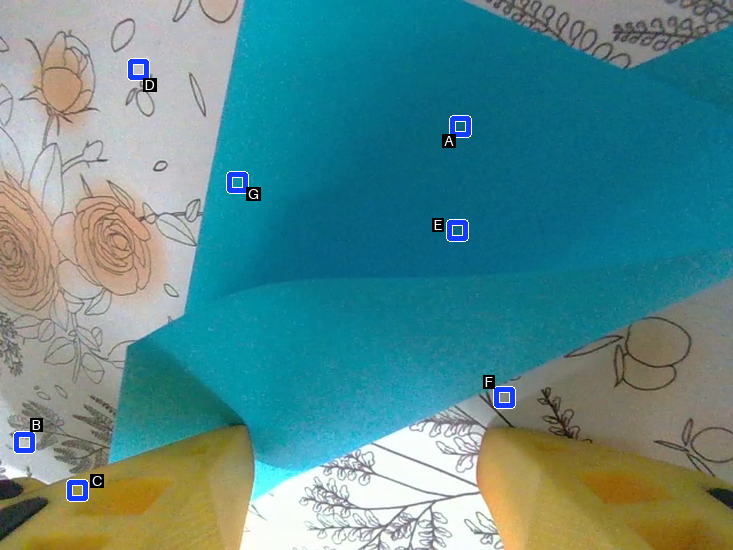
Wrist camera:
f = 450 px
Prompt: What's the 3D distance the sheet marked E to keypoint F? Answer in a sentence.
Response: The straight-line distance between the sheet marked E and keypoint F is 0.035 m.

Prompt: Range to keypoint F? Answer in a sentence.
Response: From the look of it, keypoint F is 0.086 m from the camera.

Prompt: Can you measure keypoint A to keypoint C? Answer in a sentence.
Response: A string stretched from keypoint A to keypoint C would measure 0.080 m.

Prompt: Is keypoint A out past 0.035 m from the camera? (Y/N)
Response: Y

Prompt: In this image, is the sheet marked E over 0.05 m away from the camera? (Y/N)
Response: Y

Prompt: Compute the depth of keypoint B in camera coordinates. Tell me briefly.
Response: The depth at keypoint B is 0.158 m.

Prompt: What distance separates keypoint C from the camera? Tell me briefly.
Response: Measured from the camera, keypoint C is 0.065 m away.

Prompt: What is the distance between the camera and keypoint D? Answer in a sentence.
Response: The distance from the camera to keypoint D is 0.095 m.

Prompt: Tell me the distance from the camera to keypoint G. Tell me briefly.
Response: Measured from the camera, keypoint G is 0.087 m away.

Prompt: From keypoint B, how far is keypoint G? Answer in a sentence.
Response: Taking depth into account, keypoint B and keypoint G are 0.143 m apart.

